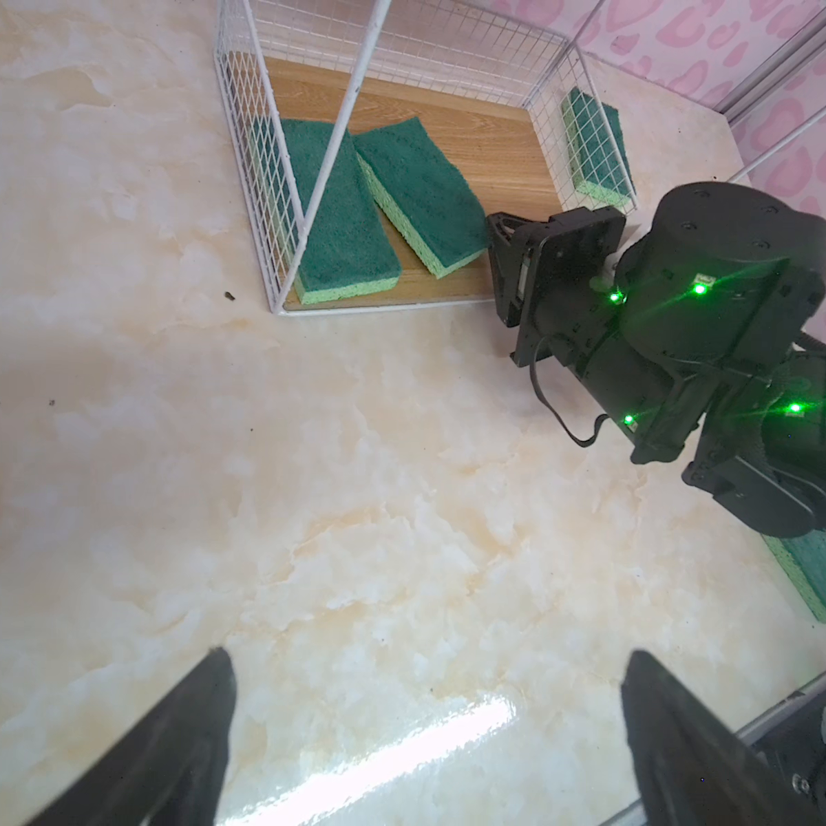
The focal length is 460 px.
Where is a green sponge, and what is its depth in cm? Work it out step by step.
Position in the image: (426, 199)
Endpoints: (374, 129), (472, 259)
Apparent size = √((472 − 374)² + (259 − 129)²) = 163 px
Physical size ≈ 11.5 cm
Distance from the camera = focal length × physical size ÷ apparent size = 460 × 11.5 ÷ 163 = 32.5 cm
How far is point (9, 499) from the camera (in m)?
0.22
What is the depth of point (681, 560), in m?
0.41
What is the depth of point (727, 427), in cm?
22.2
